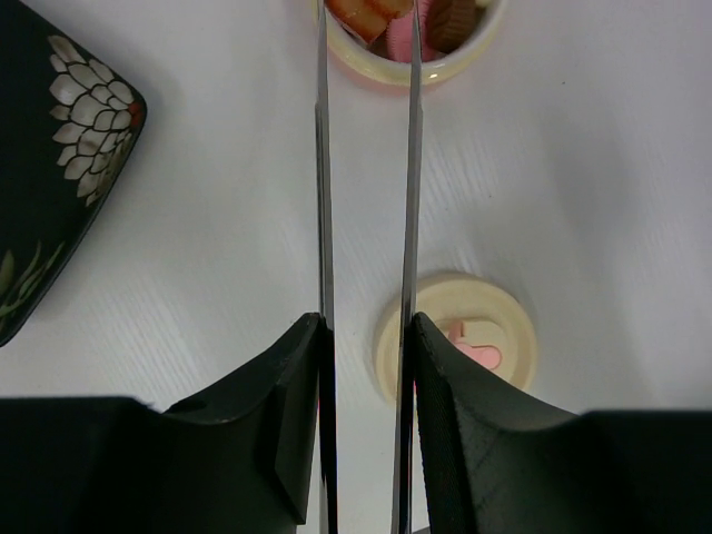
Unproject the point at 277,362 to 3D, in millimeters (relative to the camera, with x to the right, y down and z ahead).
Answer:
(-19, 22, 100)

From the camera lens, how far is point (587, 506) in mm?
38

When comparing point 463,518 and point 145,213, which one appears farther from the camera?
point 145,213

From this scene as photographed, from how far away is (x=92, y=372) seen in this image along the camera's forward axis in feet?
0.993

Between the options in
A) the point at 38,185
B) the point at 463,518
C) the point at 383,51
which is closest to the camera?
the point at 463,518

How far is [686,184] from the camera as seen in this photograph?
0.312 metres

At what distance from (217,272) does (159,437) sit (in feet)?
0.881

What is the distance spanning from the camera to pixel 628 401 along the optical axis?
0.336 m

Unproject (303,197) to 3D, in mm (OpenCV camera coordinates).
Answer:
(-40, -47, 294)

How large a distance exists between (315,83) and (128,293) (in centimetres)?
18.9

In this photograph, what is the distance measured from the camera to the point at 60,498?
3.0cm

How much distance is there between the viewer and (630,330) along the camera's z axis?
1.073 ft

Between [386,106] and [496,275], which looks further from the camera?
[496,275]

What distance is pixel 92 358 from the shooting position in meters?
0.301

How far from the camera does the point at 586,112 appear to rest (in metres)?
0.299

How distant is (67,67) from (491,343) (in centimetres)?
31.9

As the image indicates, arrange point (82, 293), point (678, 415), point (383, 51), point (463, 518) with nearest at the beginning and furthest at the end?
point (678, 415), point (463, 518), point (383, 51), point (82, 293)

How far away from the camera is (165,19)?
0.271 m

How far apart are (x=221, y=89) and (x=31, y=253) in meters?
0.161

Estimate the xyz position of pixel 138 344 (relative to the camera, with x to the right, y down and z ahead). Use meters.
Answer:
(-0.156, 0.054, 0.302)

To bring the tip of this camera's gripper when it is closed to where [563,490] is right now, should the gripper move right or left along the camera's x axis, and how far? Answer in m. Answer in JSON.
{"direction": "right", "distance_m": 0.019}

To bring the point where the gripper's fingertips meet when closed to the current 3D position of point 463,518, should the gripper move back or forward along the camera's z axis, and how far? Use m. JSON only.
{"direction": "back", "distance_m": 0.077}

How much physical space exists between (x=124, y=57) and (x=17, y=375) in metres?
0.228

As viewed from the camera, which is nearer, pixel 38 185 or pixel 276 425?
pixel 276 425

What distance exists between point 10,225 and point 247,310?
0.158m

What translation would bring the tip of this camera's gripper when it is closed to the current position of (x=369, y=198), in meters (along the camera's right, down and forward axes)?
(0.005, -0.066, 0.148)

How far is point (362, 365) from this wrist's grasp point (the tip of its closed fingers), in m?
0.174
